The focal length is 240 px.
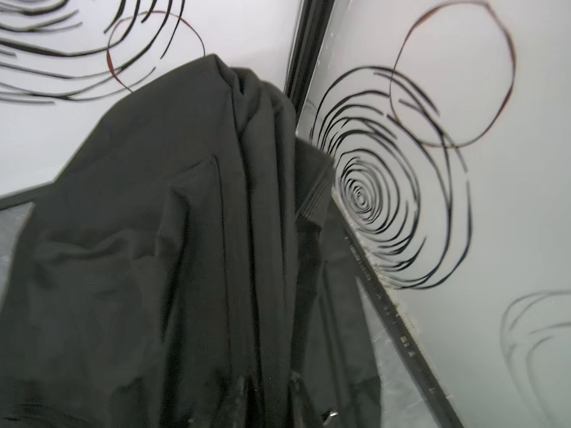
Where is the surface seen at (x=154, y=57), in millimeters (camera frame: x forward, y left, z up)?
(318, 181, 200)

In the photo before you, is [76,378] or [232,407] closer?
[232,407]

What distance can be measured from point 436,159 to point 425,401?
28.3 cm

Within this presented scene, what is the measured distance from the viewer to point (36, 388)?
0.23 meters

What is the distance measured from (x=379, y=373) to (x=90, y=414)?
32.4 cm

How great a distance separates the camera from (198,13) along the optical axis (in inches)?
11.95

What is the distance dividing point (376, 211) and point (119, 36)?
1.333 feet

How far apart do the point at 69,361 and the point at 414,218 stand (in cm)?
42.0

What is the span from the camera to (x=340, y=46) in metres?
0.32

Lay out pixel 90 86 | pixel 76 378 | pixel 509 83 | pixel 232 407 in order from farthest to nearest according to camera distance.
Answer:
pixel 90 86 > pixel 76 378 > pixel 509 83 > pixel 232 407

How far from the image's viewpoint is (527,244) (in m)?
0.22

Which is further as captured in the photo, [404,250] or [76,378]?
[404,250]

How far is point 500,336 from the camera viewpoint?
26.2 cm

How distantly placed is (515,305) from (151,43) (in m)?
0.49

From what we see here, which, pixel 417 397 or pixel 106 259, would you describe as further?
pixel 417 397

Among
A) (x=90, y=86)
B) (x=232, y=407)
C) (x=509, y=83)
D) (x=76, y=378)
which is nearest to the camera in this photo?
(x=232, y=407)

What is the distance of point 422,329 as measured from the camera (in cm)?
36.3

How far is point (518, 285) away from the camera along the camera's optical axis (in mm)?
233

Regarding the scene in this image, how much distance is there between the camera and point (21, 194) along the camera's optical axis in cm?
33.0

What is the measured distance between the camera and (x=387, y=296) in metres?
0.39

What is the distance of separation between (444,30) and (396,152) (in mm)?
117

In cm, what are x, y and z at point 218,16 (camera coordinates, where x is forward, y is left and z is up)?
(31.6, 9.0, 24.6)

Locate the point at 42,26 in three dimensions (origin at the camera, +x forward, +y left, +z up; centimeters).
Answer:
(24.4, 26.4, 19.0)
